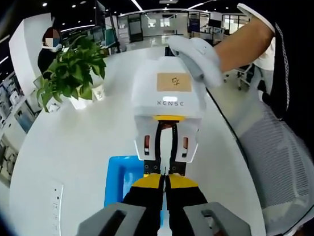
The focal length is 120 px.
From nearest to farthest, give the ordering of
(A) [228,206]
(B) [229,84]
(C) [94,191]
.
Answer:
1. (A) [228,206]
2. (C) [94,191]
3. (B) [229,84]

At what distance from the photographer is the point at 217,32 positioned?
3637 millimetres

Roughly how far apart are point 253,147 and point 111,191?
1.384 feet

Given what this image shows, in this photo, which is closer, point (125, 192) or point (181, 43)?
point (181, 43)

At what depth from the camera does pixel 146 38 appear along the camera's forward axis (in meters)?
4.620

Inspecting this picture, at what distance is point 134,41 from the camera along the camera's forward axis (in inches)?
182.60

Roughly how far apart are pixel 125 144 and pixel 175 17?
5.614 metres

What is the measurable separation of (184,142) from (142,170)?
19.2 cm

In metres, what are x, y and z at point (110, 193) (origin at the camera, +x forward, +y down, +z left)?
(0.222, 0.171, 0.109)

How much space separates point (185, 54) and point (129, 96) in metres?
0.500

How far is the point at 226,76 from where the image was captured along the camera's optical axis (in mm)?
2225

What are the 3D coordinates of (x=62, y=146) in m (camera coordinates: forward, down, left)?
(0.371, 0.114, 0.392)

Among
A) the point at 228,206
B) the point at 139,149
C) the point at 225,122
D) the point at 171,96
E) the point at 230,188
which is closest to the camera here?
the point at 171,96

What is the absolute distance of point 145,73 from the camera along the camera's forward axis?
0.093 meters

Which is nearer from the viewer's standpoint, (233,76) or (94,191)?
(94,191)

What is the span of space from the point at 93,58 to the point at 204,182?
1.917ft

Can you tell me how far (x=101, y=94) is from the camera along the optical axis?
1.808 ft

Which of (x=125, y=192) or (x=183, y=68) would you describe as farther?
(x=125, y=192)

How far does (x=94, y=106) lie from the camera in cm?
53.6

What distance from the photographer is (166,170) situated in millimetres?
290

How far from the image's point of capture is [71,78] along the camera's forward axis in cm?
39.3

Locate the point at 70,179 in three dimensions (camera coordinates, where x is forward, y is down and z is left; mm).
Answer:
(272, 194, 282)

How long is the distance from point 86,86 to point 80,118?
0.528 feet
